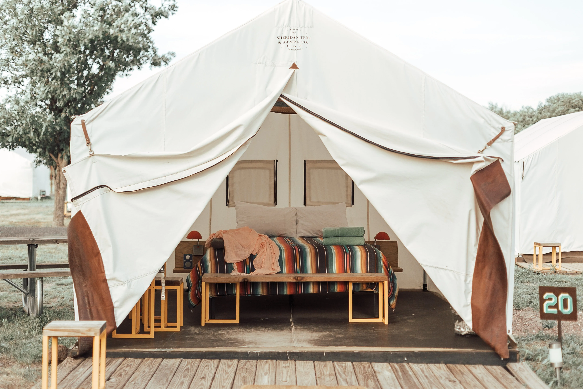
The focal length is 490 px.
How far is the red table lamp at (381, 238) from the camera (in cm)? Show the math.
Endpoints: (373, 242), (390, 237)
True span ≈ 18.5 cm
Span in the image = √((390 − 373)² + (242 − 237)²) = 18 px
Distance = focal length × true span ÷ span in the image = 490 × 18.5 ÷ 18 = 503.6 cm
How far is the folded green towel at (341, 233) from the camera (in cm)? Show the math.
Endpoints: (323, 232), (364, 231)
True span ≈ 38.3 cm
Span in the image = √((364 − 323)² + (232 − 231)²) = 41 px
Distance = focal length × true span ÷ span in the image = 490 × 38.3 ÷ 41 = 457.7 cm
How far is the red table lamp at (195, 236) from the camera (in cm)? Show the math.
Endpoints: (186, 235), (199, 243)
True span ≈ 17.0 cm
Span in the image = √((199 − 186)² + (243 − 235)²) = 15 px
Distance = focal length × true span ÷ span in the image = 490 × 17.0 ÷ 15 = 555.3 cm
